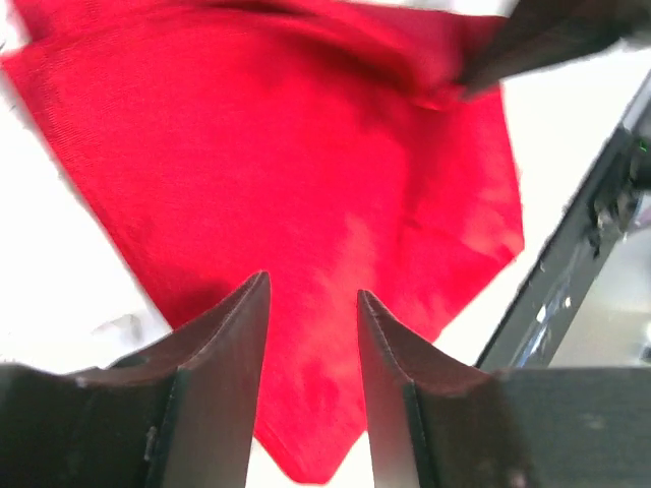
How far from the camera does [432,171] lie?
9.32 inches

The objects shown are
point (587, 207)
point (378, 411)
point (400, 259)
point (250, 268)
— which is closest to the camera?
point (378, 411)

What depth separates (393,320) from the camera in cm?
10.7

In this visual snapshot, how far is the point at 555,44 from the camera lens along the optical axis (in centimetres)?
16.3

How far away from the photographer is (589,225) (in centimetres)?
42.4

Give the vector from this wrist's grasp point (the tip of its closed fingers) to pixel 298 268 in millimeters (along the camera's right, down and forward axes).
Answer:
(-8, -9, 43)

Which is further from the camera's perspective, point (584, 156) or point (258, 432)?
point (584, 156)

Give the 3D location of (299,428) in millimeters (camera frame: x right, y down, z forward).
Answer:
(-15, 93, 205)

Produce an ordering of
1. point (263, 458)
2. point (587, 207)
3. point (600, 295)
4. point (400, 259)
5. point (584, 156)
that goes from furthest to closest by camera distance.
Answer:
point (600, 295) > point (587, 207) > point (584, 156) > point (400, 259) > point (263, 458)

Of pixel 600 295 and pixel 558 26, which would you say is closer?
pixel 558 26

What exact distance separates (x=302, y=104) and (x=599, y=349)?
577mm

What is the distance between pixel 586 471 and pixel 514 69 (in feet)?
0.678

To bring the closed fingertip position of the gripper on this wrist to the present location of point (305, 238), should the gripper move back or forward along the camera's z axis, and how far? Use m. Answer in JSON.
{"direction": "forward", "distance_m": 0.043}

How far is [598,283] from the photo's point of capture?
0.484m

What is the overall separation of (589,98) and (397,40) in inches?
10.82

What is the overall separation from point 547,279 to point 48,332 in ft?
1.327

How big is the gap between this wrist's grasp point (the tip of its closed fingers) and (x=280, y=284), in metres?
0.041

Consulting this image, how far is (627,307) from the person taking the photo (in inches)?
23.34

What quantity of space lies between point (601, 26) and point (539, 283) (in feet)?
0.881

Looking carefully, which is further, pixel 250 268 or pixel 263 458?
pixel 263 458

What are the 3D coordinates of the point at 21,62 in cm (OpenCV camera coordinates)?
(-8.9, -5.4, 11.5)

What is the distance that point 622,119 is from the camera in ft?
1.383

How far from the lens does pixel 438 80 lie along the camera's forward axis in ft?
0.683

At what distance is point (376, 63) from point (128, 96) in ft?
0.376

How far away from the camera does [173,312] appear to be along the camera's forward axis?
160mm

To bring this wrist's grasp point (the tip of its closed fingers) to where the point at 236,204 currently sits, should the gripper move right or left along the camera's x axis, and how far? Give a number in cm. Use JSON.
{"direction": "left", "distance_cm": 3.2}

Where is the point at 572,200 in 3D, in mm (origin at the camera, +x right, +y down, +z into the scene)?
(241, -47, 390)
